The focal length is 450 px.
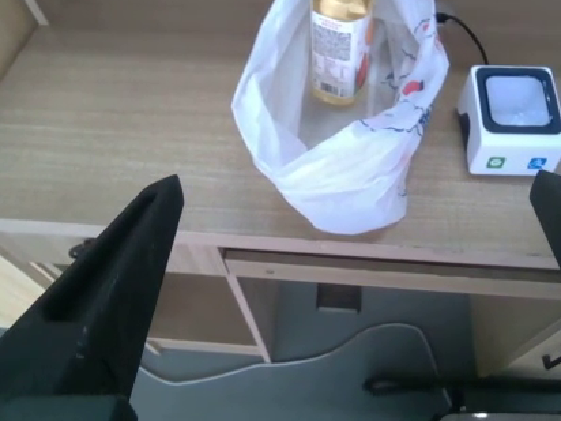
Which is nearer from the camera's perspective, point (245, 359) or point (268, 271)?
point (268, 271)

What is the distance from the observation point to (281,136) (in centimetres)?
42.2

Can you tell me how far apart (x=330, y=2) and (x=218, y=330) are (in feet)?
2.576

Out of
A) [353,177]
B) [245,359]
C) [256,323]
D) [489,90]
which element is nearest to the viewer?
[353,177]

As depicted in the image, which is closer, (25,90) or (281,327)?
(25,90)

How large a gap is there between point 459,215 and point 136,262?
17.05 inches

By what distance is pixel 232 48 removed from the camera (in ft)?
2.102

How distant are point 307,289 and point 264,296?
0.272 metres

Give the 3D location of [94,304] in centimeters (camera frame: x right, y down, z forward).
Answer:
(-3.5, 1.8, 8.7)

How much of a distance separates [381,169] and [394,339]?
804mm

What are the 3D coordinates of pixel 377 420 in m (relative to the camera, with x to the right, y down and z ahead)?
(0.222, 0.481, 1.017)

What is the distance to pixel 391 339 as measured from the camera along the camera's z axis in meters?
1.109

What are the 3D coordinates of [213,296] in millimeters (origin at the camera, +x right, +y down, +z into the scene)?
(-159, 205, 1080)

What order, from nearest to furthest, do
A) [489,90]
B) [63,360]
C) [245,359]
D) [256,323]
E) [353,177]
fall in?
[63,360] → [353,177] → [489,90] → [256,323] → [245,359]

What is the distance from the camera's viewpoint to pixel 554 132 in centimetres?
45.3

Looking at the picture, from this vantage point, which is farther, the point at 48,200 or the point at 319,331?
the point at 319,331

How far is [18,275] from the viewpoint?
0.771 meters

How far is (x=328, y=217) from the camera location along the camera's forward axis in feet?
1.423

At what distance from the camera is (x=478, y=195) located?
0.485m

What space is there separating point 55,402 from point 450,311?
119.1 cm

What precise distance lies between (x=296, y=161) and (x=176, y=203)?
26.5 centimetres

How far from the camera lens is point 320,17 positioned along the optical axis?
18.62 inches

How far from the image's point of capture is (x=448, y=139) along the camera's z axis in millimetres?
529
